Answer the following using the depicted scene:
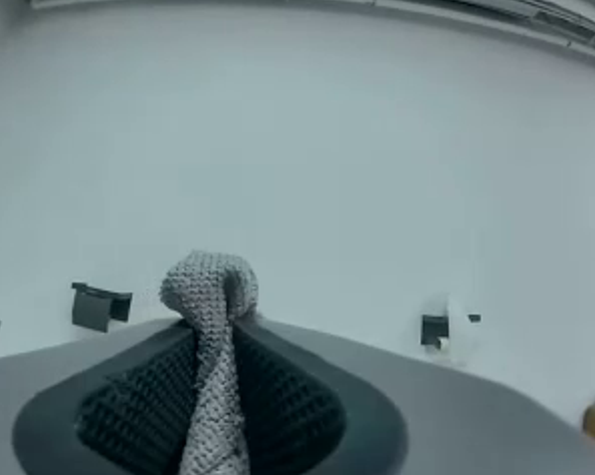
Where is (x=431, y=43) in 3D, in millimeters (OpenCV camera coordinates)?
(791, -1003, 1452)

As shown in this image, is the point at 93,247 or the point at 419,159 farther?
the point at 419,159

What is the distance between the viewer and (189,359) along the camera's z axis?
0.101m

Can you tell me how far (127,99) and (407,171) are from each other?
1.283 m

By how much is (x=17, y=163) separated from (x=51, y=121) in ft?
0.872

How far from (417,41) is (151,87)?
1.428 meters

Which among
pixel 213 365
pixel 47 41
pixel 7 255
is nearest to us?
pixel 213 365

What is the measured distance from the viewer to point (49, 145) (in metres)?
1.036

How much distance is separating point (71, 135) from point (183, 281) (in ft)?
4.712

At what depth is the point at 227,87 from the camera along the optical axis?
4.010ft

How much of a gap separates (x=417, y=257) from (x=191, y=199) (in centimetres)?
88.4

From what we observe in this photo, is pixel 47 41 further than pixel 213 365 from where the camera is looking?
Yes

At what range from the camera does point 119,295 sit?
911 millimetres

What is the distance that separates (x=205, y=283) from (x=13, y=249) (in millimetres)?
1392

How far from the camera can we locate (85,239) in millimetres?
1000

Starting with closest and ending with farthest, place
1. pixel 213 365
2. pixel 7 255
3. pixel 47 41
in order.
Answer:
pixel 213 365 < pixel 7 255 < pixel 47 41

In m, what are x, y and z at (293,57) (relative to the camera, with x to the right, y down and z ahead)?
(0.014, -0.851, 1.305)

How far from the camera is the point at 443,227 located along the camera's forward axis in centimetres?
122.7

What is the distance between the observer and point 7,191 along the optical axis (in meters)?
0.962

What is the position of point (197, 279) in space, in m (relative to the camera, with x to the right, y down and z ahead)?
(-0.034, 0.015, 0.103)

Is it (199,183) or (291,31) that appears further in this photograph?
(291,31)

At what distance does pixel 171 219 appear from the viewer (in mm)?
1074

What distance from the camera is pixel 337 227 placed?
116.6 centimetres
